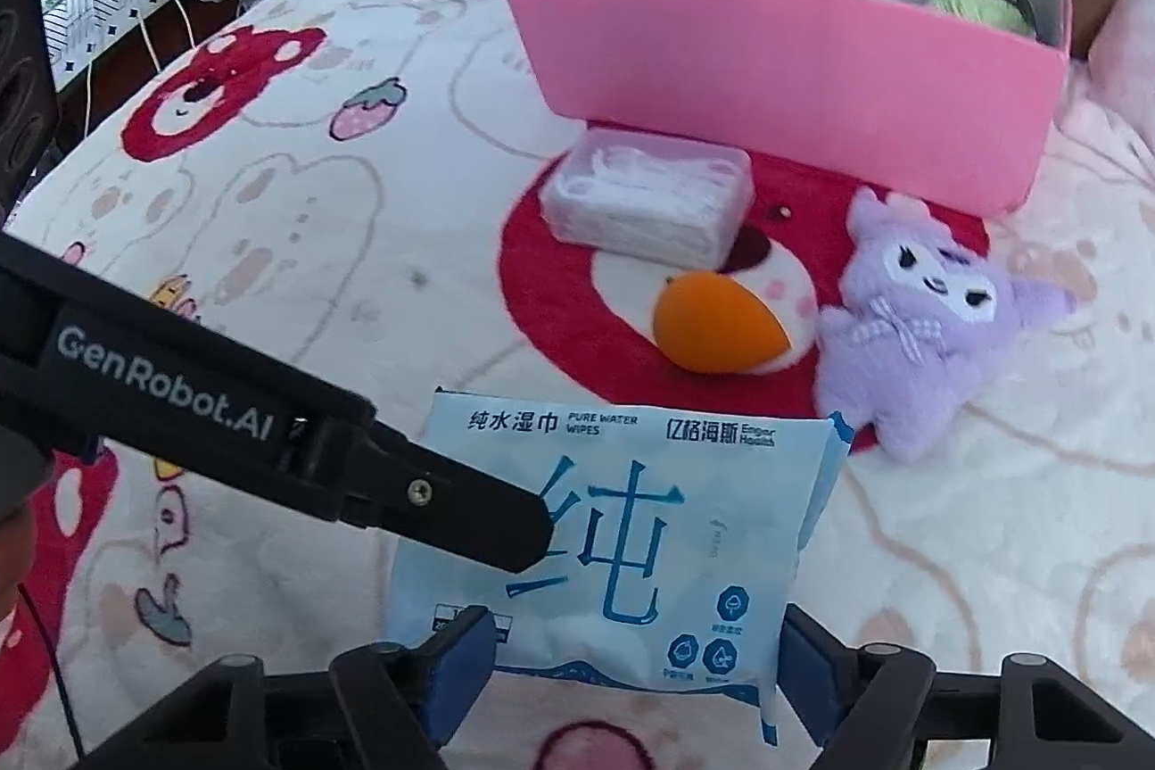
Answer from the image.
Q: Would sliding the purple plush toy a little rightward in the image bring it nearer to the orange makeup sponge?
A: No
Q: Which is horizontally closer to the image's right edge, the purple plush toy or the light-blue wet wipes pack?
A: The purple plush toy
